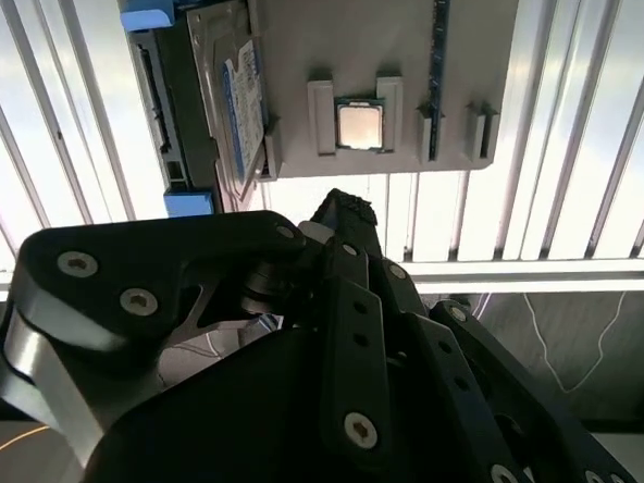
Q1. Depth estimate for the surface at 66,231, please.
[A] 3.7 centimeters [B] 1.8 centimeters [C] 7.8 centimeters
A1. [C] 7.8 centimeters

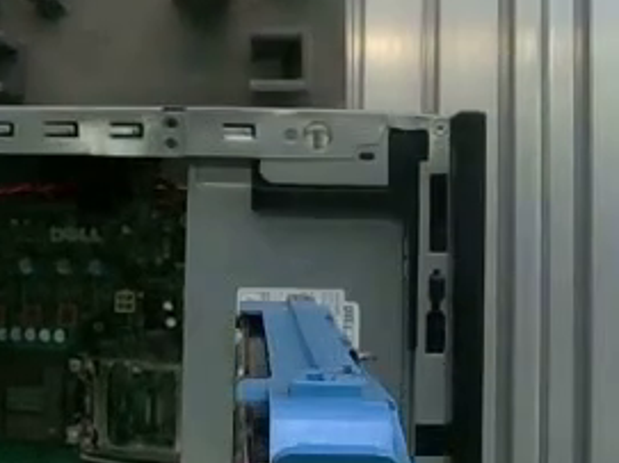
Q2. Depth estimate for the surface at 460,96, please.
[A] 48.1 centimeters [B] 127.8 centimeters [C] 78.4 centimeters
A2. [A] 48.1 centimeters

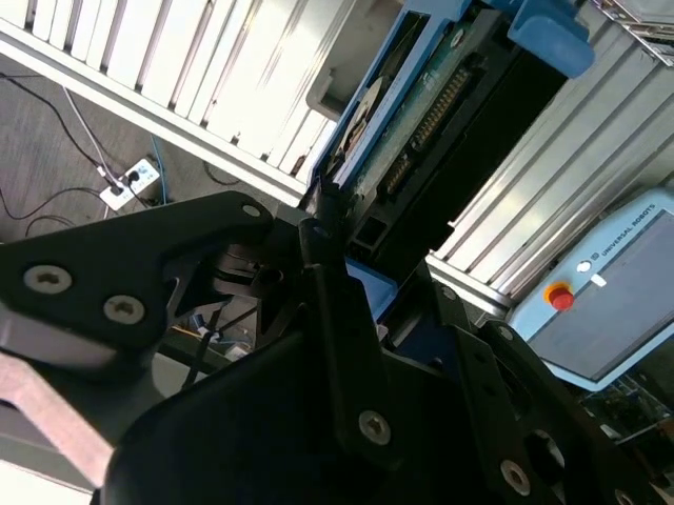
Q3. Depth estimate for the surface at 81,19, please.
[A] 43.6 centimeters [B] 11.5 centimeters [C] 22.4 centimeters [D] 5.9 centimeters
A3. [A] 43.6 centimeters

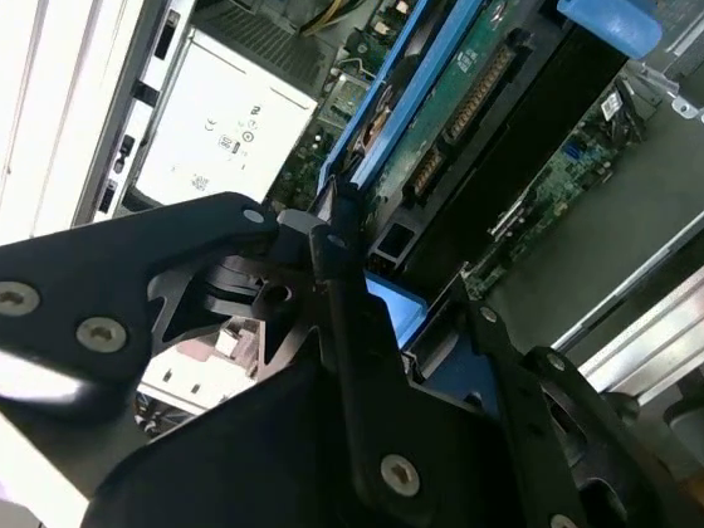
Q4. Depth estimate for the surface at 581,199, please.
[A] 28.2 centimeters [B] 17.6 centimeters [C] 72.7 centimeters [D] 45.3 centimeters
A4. [D] 45.3 centimeters

